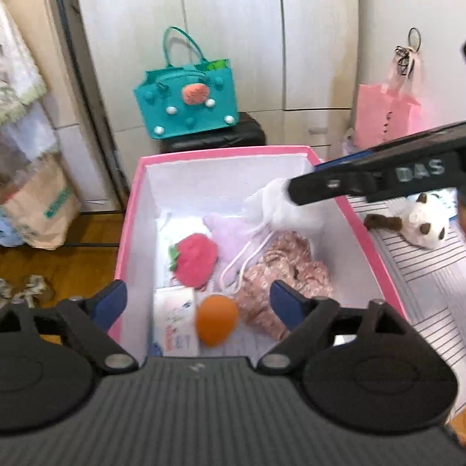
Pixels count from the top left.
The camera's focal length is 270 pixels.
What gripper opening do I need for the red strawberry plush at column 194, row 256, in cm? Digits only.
5.3
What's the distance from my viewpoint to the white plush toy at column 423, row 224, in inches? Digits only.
10.5
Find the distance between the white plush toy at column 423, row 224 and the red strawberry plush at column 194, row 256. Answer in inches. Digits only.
12.4
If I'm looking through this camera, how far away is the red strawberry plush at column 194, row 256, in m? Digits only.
0.281
